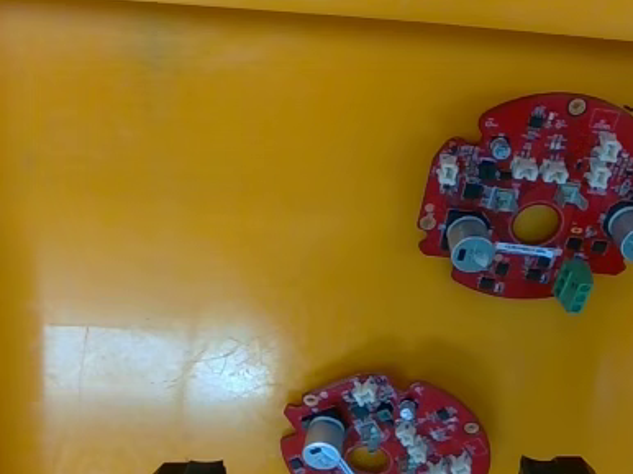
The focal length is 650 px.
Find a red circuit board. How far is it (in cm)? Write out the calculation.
Position in the image: (443, 427)
Edges: (289, 472), (479, 423)
Size in pixels = sqrt((479 - 289)**2 + (472 - 423)**2) = 196 px
Actual size ~ 9.0 cm
Depth = focal length * actual size / size in pixels = 650 * 9.0 / 196 = 29.8 cm
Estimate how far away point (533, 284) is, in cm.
26.5
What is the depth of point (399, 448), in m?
0.281
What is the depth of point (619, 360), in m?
0.287
